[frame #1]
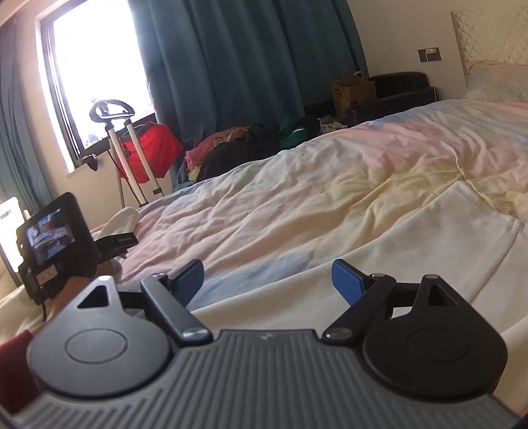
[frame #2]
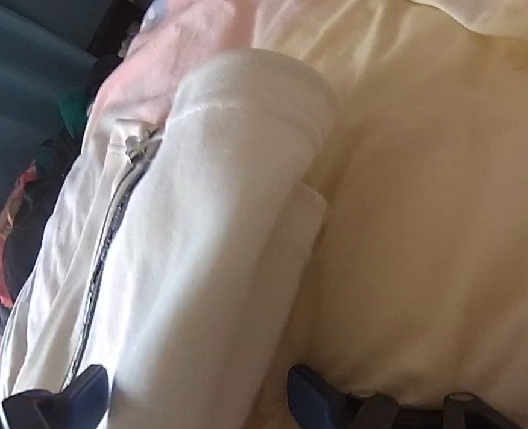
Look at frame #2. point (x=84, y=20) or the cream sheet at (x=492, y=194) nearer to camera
The cream sheet at (x=492, y=194).
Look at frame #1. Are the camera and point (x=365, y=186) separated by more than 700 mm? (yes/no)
No.
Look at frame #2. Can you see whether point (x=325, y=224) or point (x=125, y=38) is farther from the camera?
Point (x=125, y=38).
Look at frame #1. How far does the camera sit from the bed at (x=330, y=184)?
About 433 mm.
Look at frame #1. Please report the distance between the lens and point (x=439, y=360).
About 39 mm.
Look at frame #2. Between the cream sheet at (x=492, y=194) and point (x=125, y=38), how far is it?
About 1543 mm.
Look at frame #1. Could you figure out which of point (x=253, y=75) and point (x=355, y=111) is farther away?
Point (x=253, y=75).
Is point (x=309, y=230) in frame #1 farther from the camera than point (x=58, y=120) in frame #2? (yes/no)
No.
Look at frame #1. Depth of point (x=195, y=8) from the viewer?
About 1193 mm.
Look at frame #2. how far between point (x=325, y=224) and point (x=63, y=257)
About 292 mm.
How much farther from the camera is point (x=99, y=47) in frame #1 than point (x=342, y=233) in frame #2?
1067 mm.
